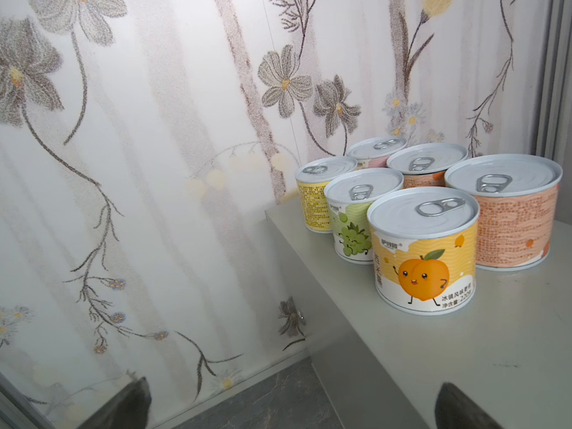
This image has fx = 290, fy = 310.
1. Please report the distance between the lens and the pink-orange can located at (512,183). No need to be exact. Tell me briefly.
That's 8 inches.
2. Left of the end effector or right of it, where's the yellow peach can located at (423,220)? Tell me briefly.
My answer: right.
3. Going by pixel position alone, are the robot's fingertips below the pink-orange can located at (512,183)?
Yes.
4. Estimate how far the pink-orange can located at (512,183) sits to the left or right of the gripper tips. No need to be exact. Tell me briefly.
Approximately 7 inches right.
